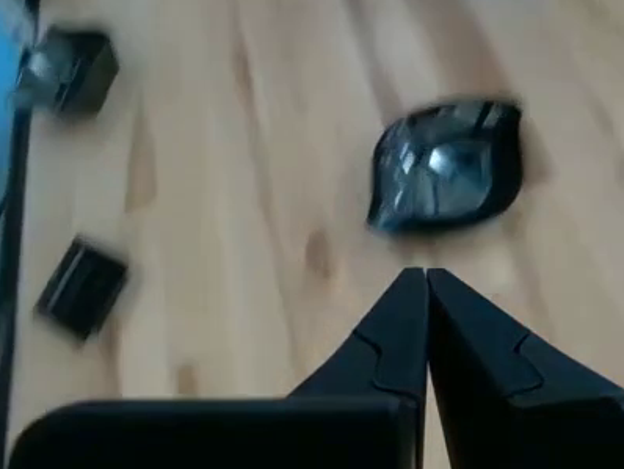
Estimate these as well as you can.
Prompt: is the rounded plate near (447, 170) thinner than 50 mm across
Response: no

